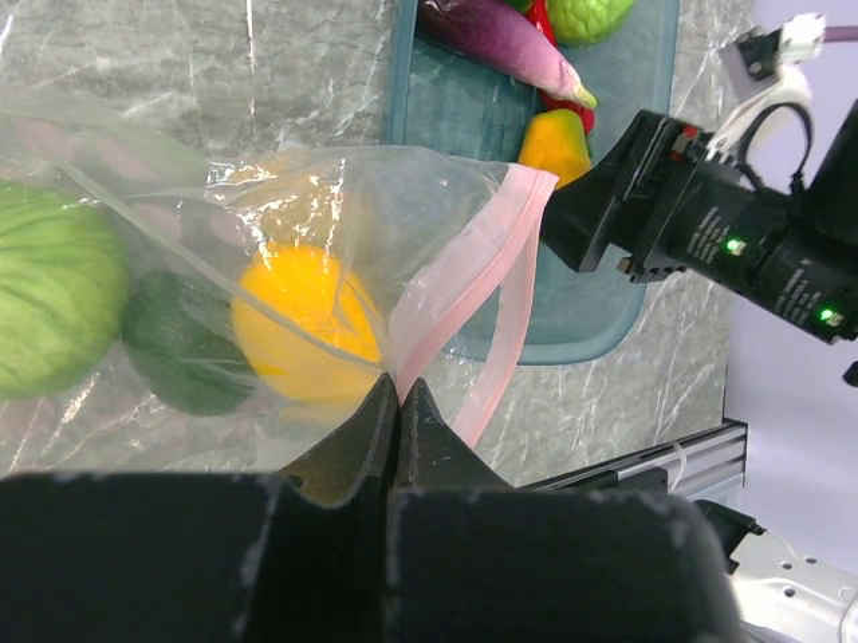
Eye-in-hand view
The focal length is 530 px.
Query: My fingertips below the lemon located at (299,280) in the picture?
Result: Yes.
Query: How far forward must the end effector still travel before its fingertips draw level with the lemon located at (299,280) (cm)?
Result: Approximately 9.6 centimetres.
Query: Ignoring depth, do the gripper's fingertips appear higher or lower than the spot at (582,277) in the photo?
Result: Lower.
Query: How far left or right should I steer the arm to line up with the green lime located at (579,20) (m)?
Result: Right by 0.120 metres.
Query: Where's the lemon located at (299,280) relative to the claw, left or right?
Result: Left.
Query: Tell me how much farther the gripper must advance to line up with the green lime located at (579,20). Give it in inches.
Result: Approximately 14.2 inches.
